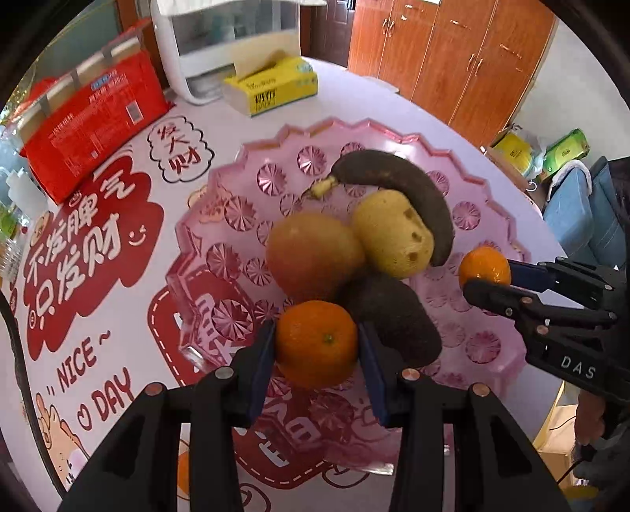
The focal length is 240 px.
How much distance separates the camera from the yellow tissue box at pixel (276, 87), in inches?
11.3 inches, roughly.
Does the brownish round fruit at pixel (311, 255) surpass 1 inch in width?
yes
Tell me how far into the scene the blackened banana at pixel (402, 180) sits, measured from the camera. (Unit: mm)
It's roughly 190 millimeters from the lens.
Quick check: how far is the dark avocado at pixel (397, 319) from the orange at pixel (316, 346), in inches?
2.5 inches
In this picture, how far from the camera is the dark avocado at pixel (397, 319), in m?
The dark avocado at pixel (397, 319) sits about 0.141 meters away.
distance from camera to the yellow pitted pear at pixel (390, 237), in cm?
Approximately 16.0 centimeters.
